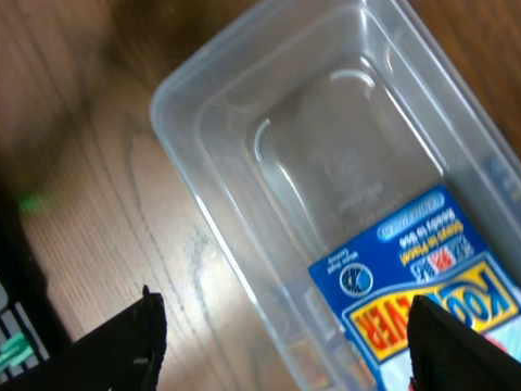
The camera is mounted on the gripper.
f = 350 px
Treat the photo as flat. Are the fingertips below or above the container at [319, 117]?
below

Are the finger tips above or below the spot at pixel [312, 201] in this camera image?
below

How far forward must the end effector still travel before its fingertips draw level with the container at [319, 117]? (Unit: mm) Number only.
189

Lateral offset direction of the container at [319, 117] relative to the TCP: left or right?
right

